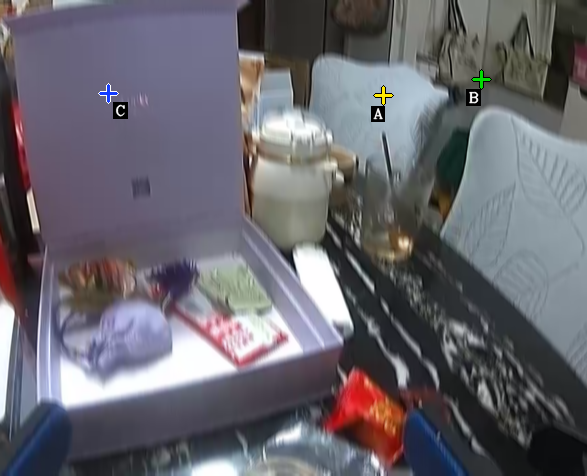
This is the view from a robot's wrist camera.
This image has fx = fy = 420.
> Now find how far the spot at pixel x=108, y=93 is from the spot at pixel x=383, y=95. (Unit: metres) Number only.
0.606
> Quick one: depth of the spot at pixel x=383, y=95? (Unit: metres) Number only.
0.812
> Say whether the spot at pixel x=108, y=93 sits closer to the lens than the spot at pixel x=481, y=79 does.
Yes.
